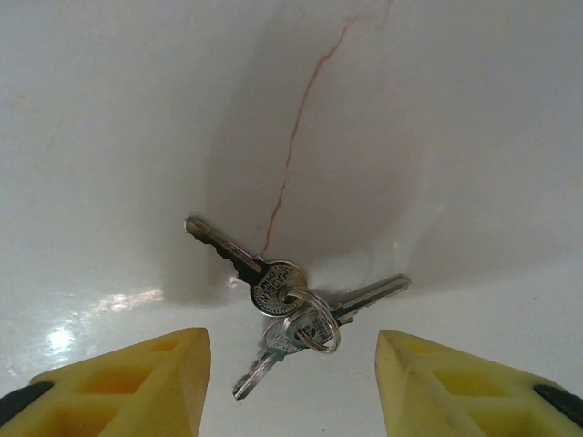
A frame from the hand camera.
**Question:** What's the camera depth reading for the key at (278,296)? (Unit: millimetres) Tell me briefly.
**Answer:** About 103 mm.

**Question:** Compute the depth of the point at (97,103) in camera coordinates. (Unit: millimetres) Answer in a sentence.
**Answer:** It's about 84 mm away.

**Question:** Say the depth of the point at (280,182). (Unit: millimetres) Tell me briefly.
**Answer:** 93 mm.

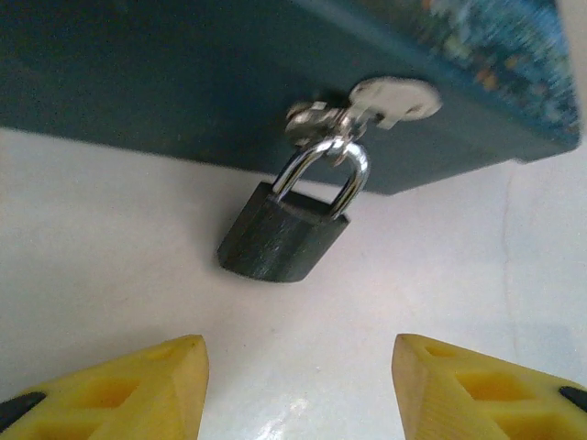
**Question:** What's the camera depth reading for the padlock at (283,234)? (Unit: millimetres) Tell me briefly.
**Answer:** About 102 mm.

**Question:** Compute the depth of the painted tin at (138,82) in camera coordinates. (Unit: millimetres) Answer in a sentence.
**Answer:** It's about 69 mm away.

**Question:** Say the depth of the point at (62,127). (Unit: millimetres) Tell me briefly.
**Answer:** 88 mm.

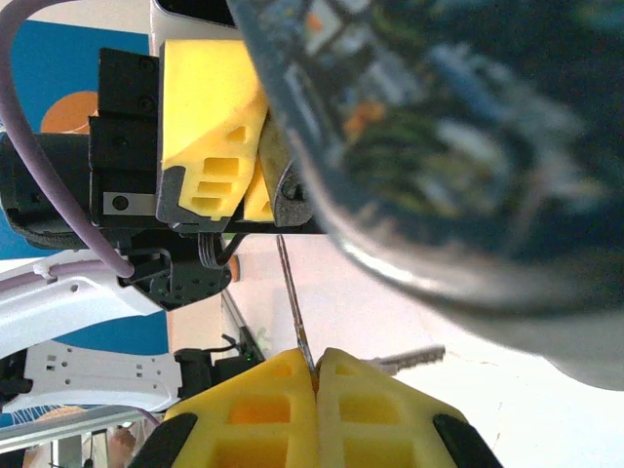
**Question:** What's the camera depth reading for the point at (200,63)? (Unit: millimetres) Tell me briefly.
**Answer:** About 96 mm.

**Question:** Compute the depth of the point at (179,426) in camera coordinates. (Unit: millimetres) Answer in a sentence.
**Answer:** It's about 60 mm away.

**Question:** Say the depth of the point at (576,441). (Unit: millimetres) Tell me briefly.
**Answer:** 149 mm.

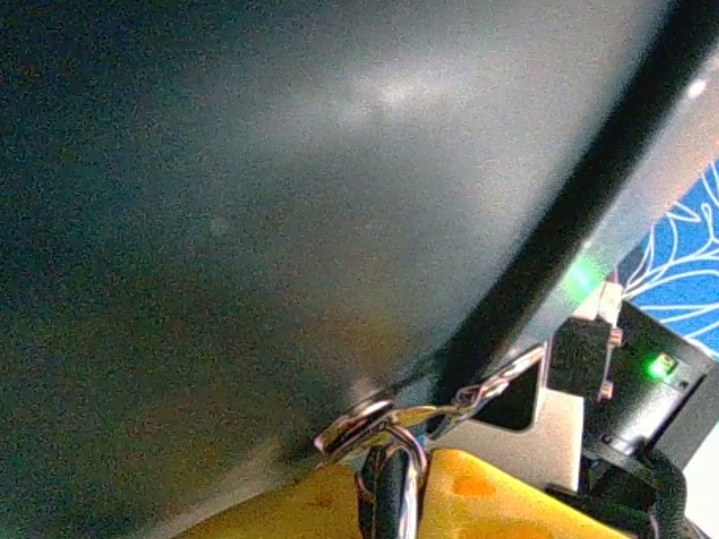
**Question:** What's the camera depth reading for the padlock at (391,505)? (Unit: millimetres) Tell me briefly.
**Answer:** About 67 mm.

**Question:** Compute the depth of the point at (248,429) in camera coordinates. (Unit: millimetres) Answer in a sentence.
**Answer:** It's about 71 mm away.

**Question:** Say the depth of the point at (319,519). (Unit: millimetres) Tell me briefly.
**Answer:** 74 mm.

